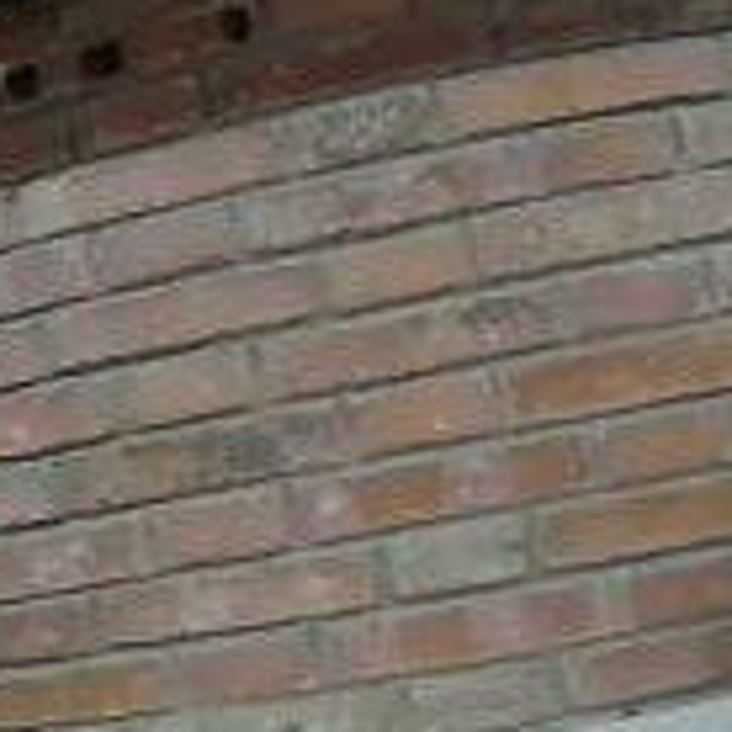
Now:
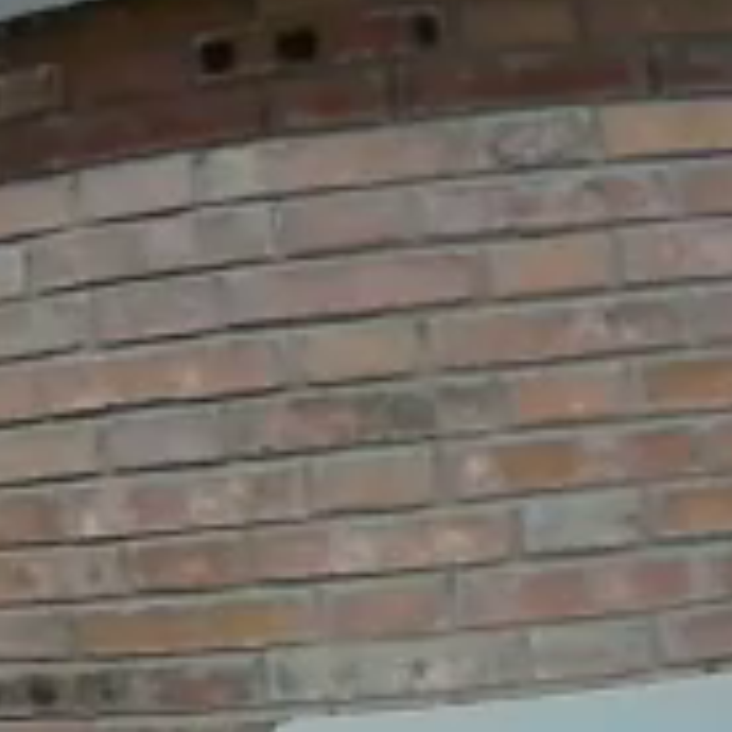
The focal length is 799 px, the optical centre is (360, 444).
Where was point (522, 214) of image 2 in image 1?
[358, 214]
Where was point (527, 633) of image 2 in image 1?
[408, 686]
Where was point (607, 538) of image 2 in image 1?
[488, 572]
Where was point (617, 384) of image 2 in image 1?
[485, 395]
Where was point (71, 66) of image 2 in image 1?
out of view
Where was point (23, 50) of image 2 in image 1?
out of view
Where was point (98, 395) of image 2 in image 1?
out of view
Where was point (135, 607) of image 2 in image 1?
out of view
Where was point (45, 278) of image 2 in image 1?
out of view
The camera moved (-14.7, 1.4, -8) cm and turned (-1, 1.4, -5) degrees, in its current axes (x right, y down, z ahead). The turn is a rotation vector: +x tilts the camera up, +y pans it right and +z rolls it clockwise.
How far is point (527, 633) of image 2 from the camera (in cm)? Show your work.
Same point in image 1: (408, 686)
Lens distortion: small
Corrected for the turn = (408, 686) rotated by (1, -1.4, 5) degrees = (368, 673)
Disparity in x = 368 - 527 = -159 px
Pixels from centre = 368 - 360 = 8 px
Depth = (focal length * move right - pixels from centre * move ahead) / disparity = (799 * (-14.7) - 8 * (-8)) / (-159) = (-11745.3 - (-64)) / (-159) = -11681.3 / (-159) = 73.5 cm
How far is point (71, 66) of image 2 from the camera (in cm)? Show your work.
Same point in image 1: out of view, so can't triangulate
Estimated depth: about 71.2 cm
